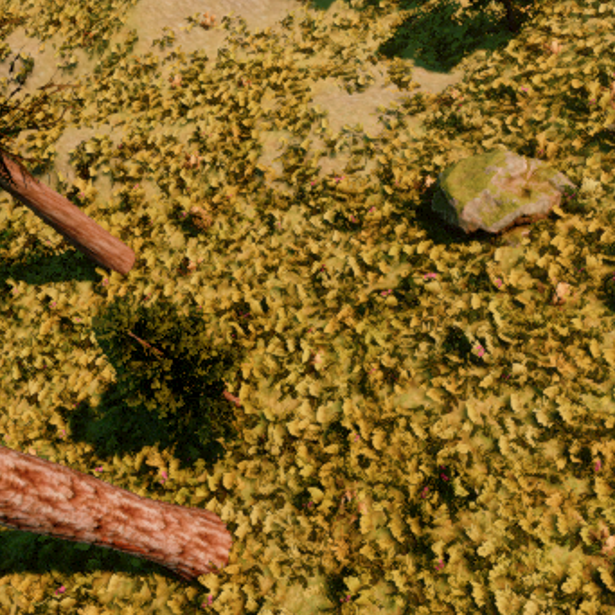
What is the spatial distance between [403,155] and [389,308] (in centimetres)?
404

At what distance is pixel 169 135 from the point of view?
45.0 feet

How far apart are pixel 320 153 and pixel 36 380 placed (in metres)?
7.79

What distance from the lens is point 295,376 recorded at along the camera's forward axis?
10147mm

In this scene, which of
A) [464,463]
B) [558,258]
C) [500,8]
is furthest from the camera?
[500,8]

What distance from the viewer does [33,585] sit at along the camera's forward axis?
9.12 metres

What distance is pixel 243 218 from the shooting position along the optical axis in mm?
12334

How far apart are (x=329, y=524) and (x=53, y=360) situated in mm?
6516

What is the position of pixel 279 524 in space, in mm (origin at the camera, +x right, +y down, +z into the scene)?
(-486, 3222, 8795)

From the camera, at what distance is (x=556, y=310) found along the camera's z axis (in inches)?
385

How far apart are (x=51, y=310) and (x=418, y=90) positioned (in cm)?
993

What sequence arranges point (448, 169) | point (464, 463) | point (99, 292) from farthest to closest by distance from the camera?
point (99, 292) > point (448, 169) > point (464, 463)

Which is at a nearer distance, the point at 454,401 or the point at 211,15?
the point at 454,401

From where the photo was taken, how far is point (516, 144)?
1208 centimetres

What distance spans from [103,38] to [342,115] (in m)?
7.43

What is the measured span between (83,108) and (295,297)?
8695mm

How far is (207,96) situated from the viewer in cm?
1430

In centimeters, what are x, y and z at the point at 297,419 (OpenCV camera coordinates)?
(-24, 184, 973)

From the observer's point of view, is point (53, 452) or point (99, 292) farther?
point (99, 292)

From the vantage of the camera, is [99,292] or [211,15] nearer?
[99,292]

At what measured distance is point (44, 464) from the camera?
5.88 meters

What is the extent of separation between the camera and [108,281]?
39.1 feet

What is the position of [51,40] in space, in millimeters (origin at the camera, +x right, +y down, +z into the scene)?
(-7539, -7887, 15579)
